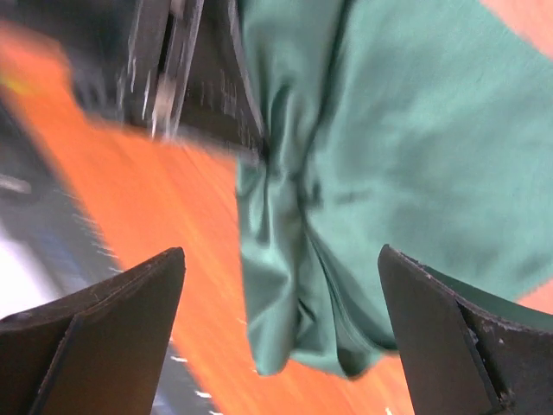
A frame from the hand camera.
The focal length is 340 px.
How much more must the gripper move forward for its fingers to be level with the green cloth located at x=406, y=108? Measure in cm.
It's 7.9 centimetres.
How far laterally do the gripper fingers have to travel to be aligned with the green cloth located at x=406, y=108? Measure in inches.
Something like 2.7 inches to the right.
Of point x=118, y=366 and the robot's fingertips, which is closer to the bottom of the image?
Point x=118, y=366 is closer to the bottom edge than the robot's fingertips.
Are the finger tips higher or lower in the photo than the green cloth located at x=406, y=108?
The finger tips are lower in the photo.
